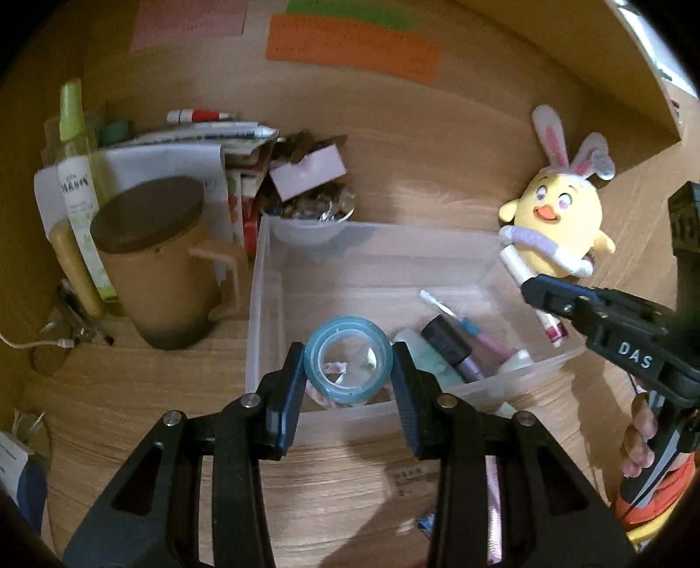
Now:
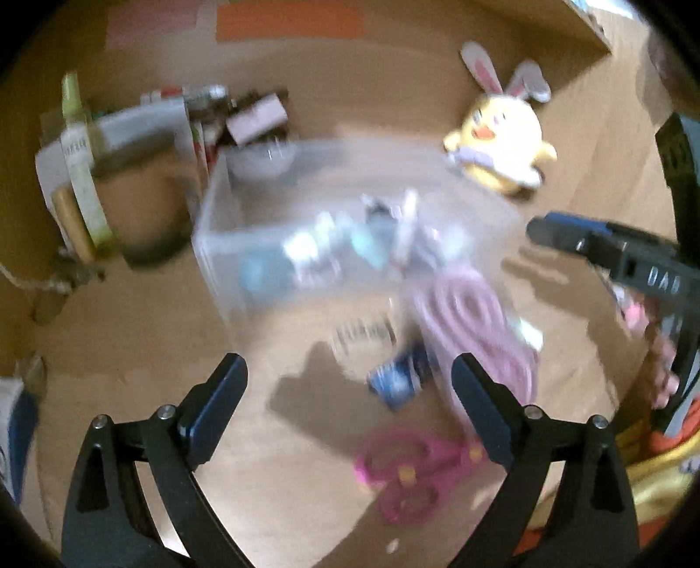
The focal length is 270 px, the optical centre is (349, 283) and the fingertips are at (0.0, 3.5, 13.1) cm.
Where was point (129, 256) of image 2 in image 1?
[146, 335]
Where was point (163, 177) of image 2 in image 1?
[192, 256]
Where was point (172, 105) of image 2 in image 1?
[204, 142]
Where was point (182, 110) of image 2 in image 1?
[216, 154]
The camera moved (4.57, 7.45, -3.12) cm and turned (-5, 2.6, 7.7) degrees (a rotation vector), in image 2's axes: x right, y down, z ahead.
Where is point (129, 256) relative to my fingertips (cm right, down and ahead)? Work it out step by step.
Match in image 1: (146, 335)
Lens distortion: too large to triangulate
Depth by eye ~ 19.8 cm
Right of the camera ~ -21.6 cm
Down from the camera ~ -2.6 cm
Offset = (right, down, depth) - fingertips = (-21.6, -2.6, 19.8) - (0.0, 3.5, 13.1) = (-21.6, -6.1, 6.7) cm
Between the fingers? no
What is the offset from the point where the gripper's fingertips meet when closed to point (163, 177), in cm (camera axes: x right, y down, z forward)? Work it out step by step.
Match in image 1: (192, 256)
Lens distortion: too large to triangulate
Depth by eye ~ 17.5 cm
Right of the camera ~ -15.8 cm
Down from the camera ~ -9.0 cm
Offset = (right, down, depth) - fingertips = (-15.8, -9.0, 17.5) - (0.0, 3.5, 13.1) = (-15.8, -12.5, 4.4) cm
Between the fingers? no
